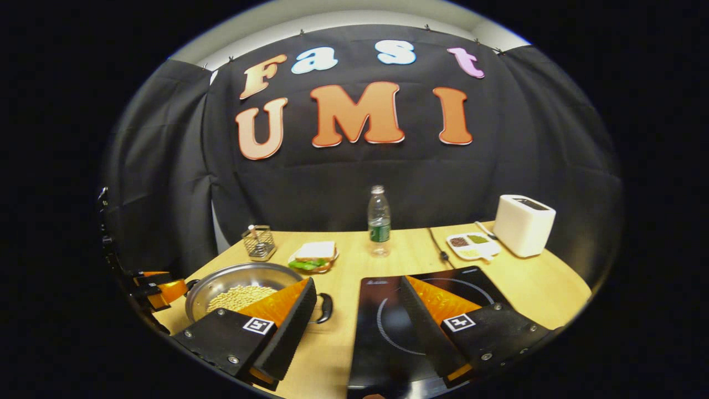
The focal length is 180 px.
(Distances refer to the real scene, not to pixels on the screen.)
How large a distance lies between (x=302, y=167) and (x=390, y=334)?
27.42 inches

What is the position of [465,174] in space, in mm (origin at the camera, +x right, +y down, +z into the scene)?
(449, -136, 619)

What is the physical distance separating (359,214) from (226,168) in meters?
0.75

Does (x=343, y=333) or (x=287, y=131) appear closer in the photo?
(x=343, y=333)

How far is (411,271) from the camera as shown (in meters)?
0.41

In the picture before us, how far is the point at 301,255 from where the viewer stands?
0.47m

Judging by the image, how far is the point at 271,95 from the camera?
0.61 meters

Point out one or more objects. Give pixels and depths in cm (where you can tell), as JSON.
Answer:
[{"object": "cooktop", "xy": [382, 321], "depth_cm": 22.7}, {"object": "power cord", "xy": [442, 254]}, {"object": "pot", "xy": [232, 276], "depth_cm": 34.1}]

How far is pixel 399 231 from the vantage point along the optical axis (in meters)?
0.66

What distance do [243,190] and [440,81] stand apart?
3.622 feet

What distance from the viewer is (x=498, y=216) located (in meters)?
0.45

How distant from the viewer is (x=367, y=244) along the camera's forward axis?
600 millimetres

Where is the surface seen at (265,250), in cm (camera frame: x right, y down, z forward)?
(-29.8, 17.6, 50.8)

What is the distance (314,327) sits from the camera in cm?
25.1

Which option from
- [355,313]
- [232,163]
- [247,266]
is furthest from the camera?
[232,163]

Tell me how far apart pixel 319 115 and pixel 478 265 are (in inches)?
31.74

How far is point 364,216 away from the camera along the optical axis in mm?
723

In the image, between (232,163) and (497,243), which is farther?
(232,163)
